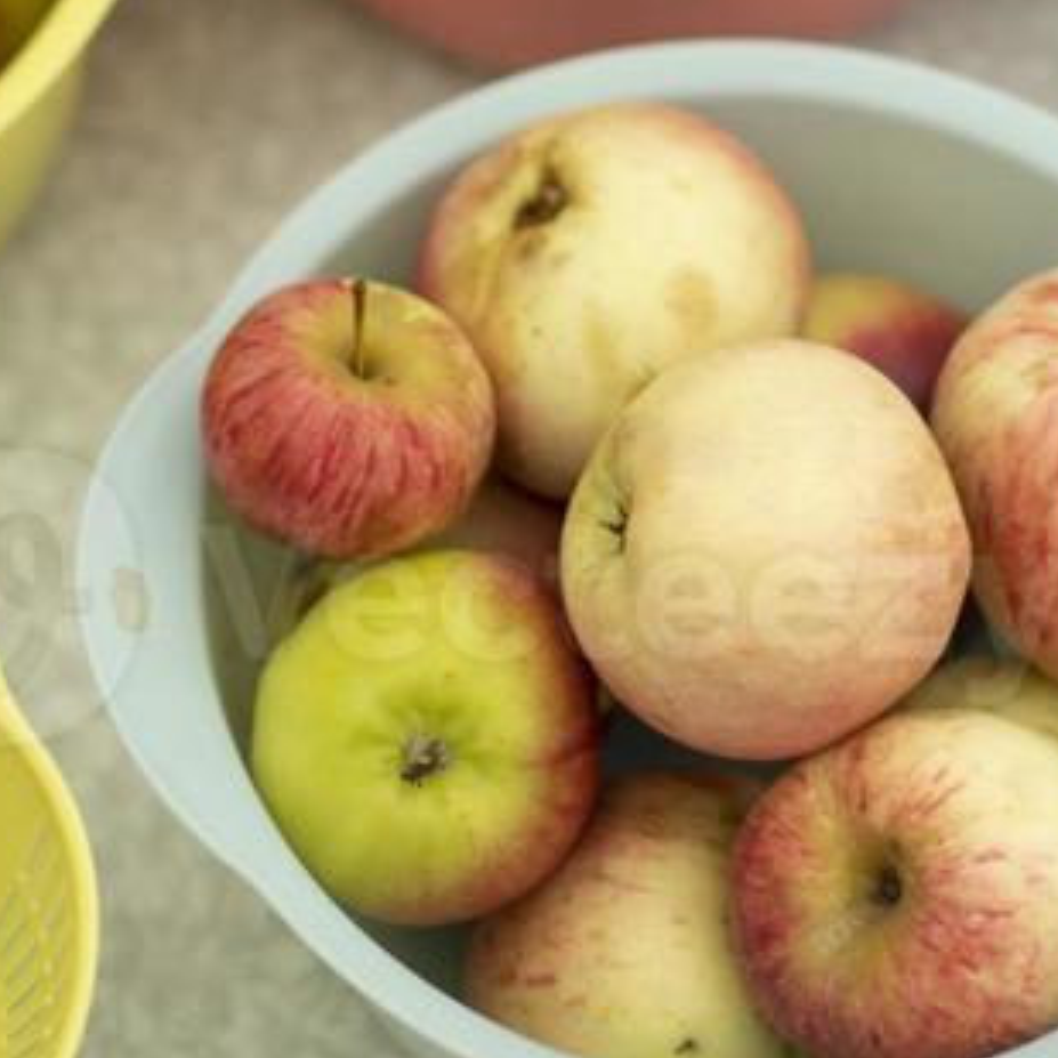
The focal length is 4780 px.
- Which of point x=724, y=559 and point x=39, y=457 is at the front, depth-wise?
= point x=724, y=559
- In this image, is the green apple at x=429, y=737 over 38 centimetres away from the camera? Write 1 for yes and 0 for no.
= 1
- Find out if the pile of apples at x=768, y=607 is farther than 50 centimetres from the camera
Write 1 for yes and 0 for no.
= 1
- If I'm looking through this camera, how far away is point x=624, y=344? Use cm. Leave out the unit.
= 77.7
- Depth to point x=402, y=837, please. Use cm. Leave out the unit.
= 72.8
